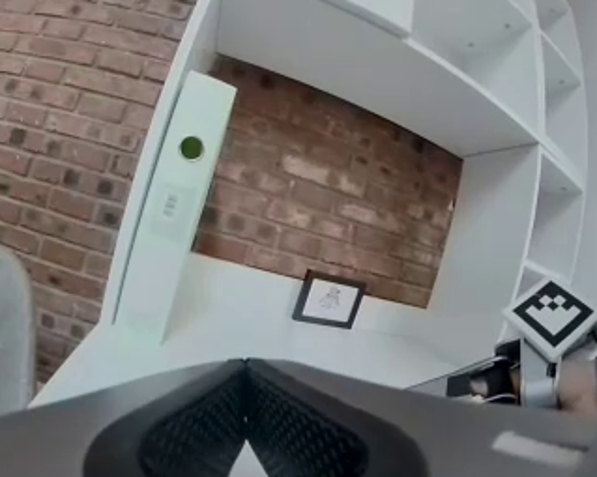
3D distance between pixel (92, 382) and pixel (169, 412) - 20.7 centimeters
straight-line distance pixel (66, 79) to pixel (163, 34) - 25.5 centimeters
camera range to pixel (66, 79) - 45.3 centimeters
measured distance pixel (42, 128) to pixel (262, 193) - 54.7 centimeters
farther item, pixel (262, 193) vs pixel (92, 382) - Pixel (262, 193)
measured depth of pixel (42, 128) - 45.0 centimeters
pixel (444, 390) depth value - 21.6 centimeters
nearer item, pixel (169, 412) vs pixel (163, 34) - Pixel (169, 412)
